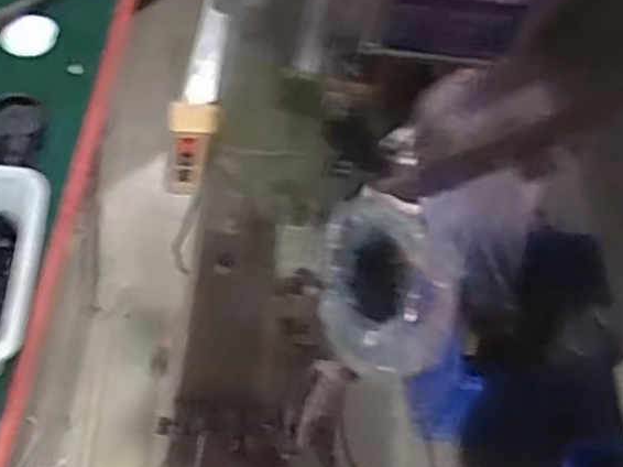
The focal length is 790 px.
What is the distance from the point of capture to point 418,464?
1497 mm

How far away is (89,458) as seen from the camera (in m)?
1.310

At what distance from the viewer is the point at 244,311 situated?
109.2 cm

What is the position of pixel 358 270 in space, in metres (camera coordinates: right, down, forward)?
(0.043, 0.038, 0.826)

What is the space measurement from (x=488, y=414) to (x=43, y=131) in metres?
1.148

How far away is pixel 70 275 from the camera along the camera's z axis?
55.15 inches

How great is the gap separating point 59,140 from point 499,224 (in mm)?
1016

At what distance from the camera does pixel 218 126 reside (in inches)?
33.61

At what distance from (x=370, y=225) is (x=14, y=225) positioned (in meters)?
0.345

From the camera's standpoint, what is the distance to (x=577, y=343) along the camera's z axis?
1587 millimetres

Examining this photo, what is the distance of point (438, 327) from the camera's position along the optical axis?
792 mm

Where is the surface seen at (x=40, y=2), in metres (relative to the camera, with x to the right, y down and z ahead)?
(-0.285, -0.242, 0.810)

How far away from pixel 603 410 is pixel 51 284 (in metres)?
1.058

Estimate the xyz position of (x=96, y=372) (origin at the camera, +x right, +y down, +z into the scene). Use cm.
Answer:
(-40.2, 25.9, 142.3)

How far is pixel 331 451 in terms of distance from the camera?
4.693ft

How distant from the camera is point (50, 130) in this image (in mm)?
685
